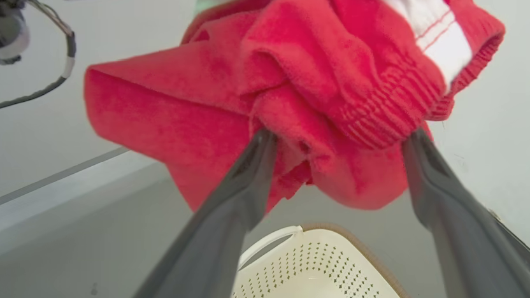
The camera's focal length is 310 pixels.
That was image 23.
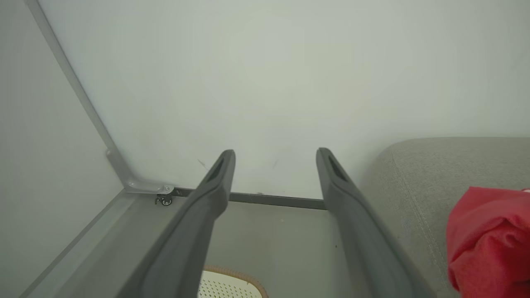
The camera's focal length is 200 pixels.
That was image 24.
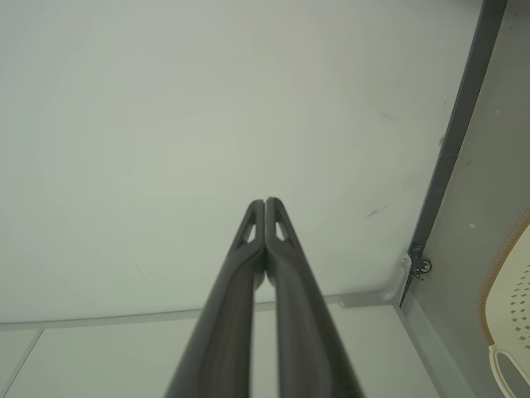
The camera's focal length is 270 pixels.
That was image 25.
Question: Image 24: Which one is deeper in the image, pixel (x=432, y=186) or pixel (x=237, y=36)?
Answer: Pixel (x=237, y=36)

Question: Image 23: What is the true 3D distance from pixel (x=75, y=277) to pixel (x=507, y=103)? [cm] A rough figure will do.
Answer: 78 centimeters

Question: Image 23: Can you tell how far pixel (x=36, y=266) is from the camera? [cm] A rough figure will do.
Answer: 61 centimeters

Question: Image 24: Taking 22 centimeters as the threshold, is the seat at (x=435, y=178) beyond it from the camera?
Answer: Yes

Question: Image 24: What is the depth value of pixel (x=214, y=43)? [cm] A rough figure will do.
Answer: 47 centimeters

